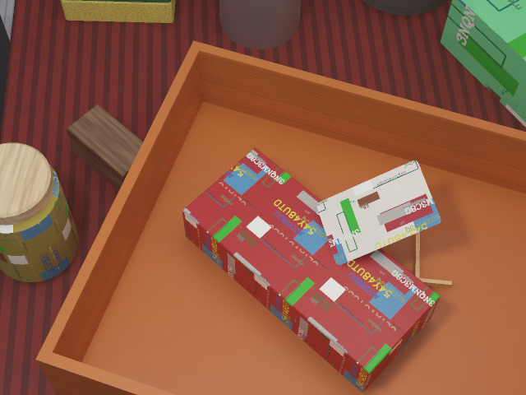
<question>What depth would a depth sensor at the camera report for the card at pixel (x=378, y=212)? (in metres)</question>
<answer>0.661 metres</answer>
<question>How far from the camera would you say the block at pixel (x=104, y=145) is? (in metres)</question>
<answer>0.727 metres</answer>
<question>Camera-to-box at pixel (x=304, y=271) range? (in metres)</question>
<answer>0.661 metres</answer>
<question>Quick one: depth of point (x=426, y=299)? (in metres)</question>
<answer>0.650 metres</answer>
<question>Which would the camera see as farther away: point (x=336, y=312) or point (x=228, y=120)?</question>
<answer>Point (x=228, y=120)</answer>
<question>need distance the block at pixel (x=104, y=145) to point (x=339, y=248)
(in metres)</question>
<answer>0.216 metres</answer>
